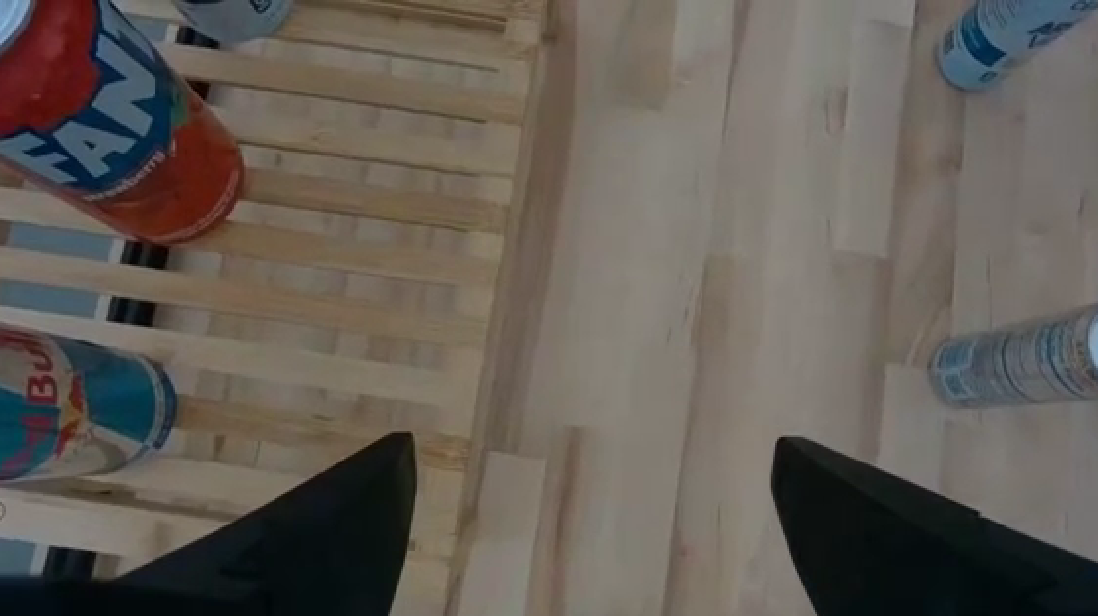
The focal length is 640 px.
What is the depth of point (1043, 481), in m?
0.45
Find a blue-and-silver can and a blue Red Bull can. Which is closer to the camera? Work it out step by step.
Blue-and-silver can: pixel (1097, 353), depth ≈ 32.8 cm
Blue Red Bull can: pixel (44, 406), depth ≈ 19.7 cm
Comparison: 19.7 < 32.8
Answer: blue Red Bull can
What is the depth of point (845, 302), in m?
0.46
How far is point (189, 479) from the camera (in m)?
0.27
